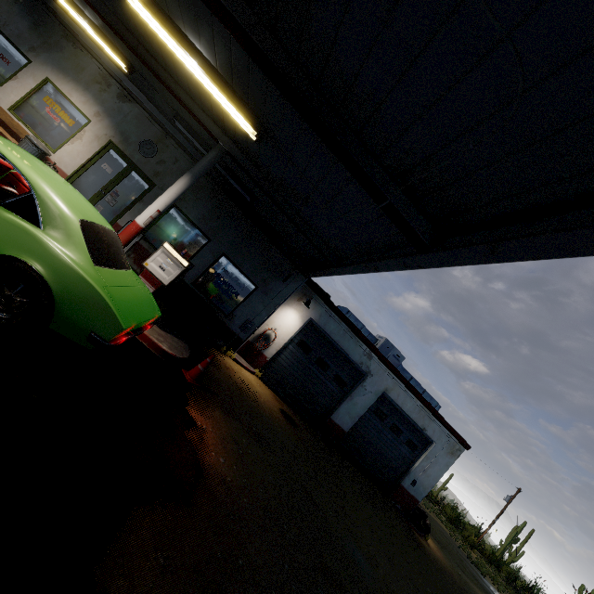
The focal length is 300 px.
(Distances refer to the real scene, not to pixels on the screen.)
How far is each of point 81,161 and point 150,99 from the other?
299 centimetres

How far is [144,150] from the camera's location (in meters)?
9.84

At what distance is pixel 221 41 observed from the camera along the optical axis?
3.93 metres

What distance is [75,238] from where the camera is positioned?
3508 mm

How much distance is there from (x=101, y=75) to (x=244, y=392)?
36.1 feet

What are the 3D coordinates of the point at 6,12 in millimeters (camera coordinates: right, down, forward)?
(-8810, -8613, 8992)

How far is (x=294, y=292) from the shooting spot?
469 inches

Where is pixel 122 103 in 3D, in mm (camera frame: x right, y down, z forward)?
(-5672, -6307, 9680)

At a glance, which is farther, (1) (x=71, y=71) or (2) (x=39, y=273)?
(1) (x=71, y=71)

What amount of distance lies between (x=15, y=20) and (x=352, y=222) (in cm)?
1253

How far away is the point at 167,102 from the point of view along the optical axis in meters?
8.14

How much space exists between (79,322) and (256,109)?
3.91m

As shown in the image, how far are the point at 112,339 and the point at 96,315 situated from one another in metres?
0.36

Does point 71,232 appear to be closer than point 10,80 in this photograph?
Yes

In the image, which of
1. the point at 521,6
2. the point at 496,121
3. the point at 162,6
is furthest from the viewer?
the point at 162,6

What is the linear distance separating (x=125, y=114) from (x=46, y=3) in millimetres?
3581

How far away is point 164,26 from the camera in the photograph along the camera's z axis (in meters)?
4.54

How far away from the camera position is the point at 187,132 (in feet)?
26.9

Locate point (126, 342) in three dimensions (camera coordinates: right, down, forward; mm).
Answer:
(-3084, 832, 5379)

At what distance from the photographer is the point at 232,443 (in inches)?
217

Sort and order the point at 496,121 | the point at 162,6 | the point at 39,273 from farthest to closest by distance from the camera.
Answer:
the point at 162,6 → the point at 39,273 → the point at 496,121

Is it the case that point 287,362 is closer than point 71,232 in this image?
No

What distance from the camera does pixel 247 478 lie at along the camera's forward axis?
16.0ft
